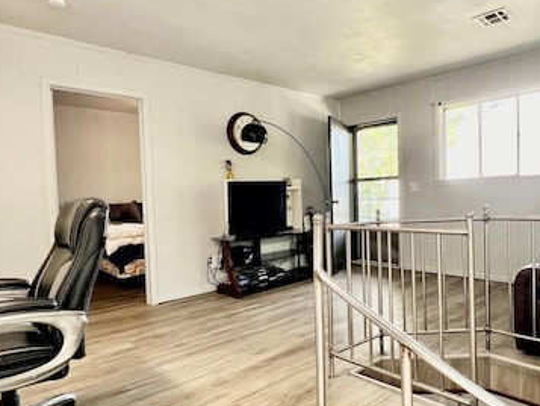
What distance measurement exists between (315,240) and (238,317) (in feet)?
8.08

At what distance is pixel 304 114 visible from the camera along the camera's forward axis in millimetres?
5727

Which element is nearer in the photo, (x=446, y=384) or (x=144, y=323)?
(x=446, y=384)

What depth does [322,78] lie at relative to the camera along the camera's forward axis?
4951 mm

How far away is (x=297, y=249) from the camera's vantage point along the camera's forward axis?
206 inches

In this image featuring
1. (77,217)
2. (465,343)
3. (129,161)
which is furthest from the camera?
(129,161)

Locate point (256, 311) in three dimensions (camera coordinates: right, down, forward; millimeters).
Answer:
(-100, 1089, 3884)

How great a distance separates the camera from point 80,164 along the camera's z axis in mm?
6615

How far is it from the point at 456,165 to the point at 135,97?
3.82 metres

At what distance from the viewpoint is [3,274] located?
3.54m

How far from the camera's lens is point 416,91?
16.2ft

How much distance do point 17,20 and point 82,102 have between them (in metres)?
2.77

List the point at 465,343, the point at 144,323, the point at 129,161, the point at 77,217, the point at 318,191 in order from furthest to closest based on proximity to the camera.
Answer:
the point at 129,161 → the point at 318,191 → the point at 144,323 → the point at 465,343 → the point at 77,217

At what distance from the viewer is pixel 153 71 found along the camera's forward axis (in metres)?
4.37

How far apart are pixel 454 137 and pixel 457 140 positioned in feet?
0.19

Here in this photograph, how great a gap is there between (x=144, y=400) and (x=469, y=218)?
6.91 ft

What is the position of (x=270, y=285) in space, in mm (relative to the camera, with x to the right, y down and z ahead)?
(44, 1016, 4733)

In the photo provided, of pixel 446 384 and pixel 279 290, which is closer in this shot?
pixel 446 384

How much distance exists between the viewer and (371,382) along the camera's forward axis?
2.21 m

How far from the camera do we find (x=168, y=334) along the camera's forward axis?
11.1ft

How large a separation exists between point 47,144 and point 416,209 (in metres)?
4.23

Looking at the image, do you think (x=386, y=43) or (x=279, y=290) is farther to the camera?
(x=279, y=290)

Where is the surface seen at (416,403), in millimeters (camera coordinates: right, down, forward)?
(812, 1093, 1986)
